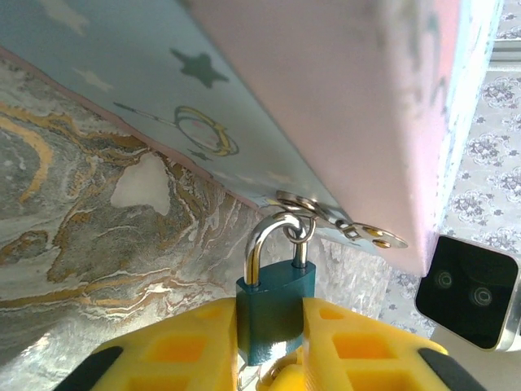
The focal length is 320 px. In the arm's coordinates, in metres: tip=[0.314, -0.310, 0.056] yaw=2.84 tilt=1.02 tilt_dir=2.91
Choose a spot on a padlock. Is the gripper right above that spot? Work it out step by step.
Padlock: at (273, 302)
Going straight down, the gripper lands at: (268, 316)
Gap right in the image ≈ -0.004 m
Gap up in the image ≈ 0.009 m
Image right, in the arm's axes = (cos(yaw), sin(yaw)) = (cos(2.84), sin(2.84)) = (-0.955, 0.297)
Image up, in the arm's axes = (-sin(yaw), cos(yaw)) = (-0.297, -0.955)
Move = gap right * image right + gap up * image up = -0.004 * (-0.955, 0.297) + 0.009 * (-0.297, -0.955) = (0.001, -0.010) m
Goal = tip + move = (0.314, -0.310) + (0.001, -0.010) = (0.315, -0.320) m
Distance to move = sqrt(0.001^2 + (-0.010)^2) = 0.010 m
Lined up (within 0.02 m)? 0.010 < 0.02, so yes
